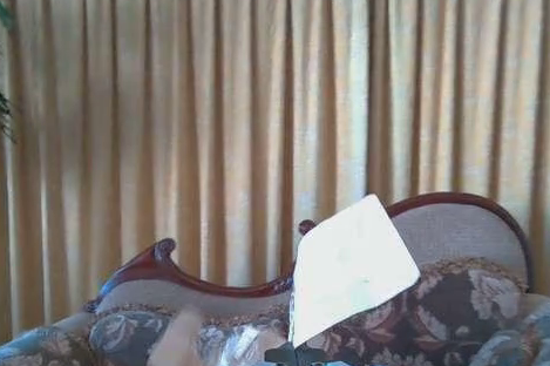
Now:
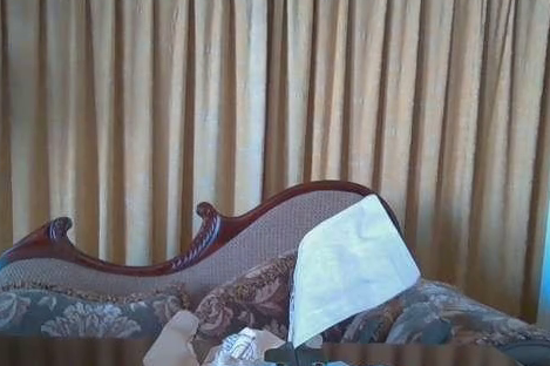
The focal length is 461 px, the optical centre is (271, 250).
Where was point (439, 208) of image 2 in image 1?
out of view
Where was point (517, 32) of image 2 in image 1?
out of view
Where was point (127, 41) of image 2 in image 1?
[226, 61]
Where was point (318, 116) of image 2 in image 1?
[425, 123]
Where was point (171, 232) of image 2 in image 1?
[271, 252]
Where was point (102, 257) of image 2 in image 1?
[204, 278]
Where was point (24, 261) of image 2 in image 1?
[131, 282]
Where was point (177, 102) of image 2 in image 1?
[276, 118]
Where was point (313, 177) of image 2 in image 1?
[421, 190]
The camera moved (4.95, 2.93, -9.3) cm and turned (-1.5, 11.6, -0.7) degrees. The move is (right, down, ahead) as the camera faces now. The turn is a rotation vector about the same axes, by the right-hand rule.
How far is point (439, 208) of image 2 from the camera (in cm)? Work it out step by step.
In image 1: out of view, so can't triangulate
Estimated depth ≈ 246.7 cm
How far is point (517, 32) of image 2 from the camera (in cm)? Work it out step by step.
In image 1: out of view, so can't triangulate
Estimated depth ≈ 238.6 cm
